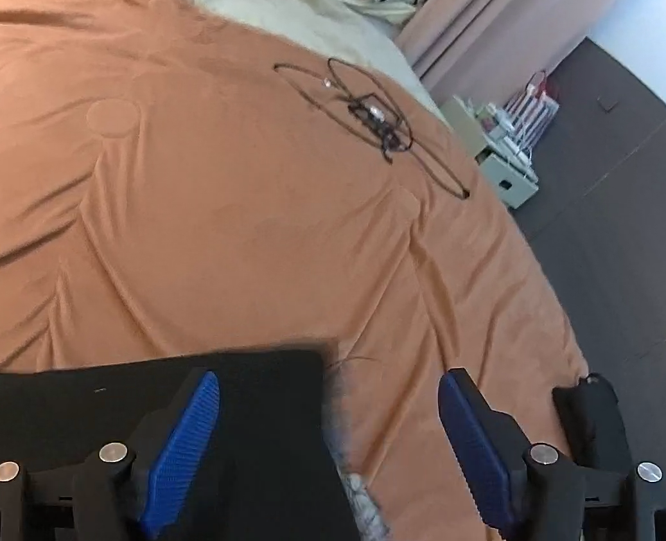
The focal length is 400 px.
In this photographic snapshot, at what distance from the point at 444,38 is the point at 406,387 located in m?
1.385

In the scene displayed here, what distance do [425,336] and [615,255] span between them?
1258 mm

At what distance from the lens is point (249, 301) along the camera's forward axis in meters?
0.313

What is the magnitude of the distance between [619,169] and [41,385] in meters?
1.740

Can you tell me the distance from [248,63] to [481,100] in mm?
1310

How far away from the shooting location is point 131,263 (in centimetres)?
26.6

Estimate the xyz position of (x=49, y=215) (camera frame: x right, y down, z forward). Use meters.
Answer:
(-0.214, -0.041, 0.241)

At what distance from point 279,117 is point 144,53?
0.636ft

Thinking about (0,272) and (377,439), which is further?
(377,439)

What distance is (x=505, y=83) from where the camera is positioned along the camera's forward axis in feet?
4.694

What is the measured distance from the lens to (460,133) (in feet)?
4.618

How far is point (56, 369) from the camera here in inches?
7.56

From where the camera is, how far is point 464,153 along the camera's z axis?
815mm

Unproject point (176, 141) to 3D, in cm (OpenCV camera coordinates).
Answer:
(-15.4, -12.7, 35.5)

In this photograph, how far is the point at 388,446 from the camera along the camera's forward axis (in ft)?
1.002

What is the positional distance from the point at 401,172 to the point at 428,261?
6.43 inches

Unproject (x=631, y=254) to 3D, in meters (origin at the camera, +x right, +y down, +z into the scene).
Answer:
(1.108, -0.058, 1.161)

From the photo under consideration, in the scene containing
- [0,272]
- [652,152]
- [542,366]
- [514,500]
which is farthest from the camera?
[652,152]

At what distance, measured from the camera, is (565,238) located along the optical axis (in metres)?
1.397

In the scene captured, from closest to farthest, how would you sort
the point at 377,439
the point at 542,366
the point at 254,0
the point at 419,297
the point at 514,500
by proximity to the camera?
1. the point at 514,500
2. the point at 377,439
3. the point at 419,297
4. the point at 542,366
5. the point at 254,0

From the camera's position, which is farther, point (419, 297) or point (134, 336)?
point (419, 297)

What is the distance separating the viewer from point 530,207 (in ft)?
5.065

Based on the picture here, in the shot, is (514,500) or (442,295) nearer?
(514,500)
